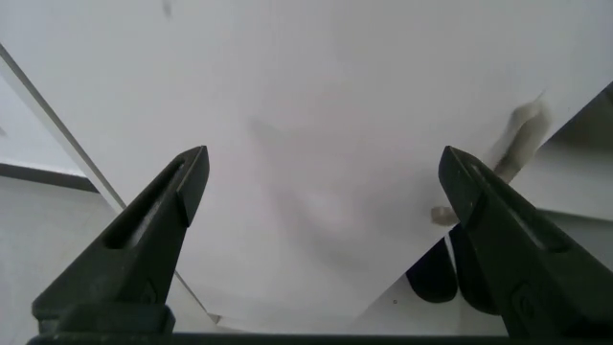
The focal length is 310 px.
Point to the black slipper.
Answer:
(431, 280)

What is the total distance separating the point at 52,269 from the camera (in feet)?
2.126
